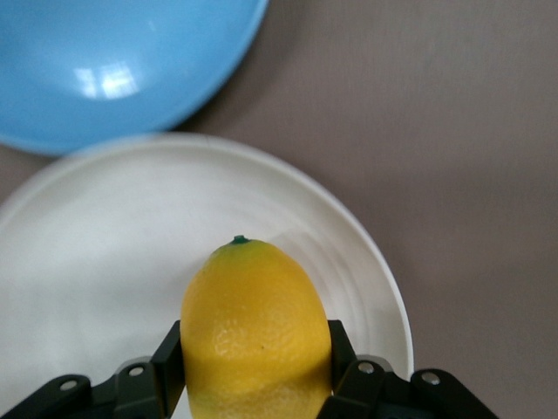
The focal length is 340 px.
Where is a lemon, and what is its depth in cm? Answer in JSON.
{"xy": [256, 340], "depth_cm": 10.8}
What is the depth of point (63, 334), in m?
0.18
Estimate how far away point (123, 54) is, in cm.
16.9
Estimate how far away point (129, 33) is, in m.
0.17
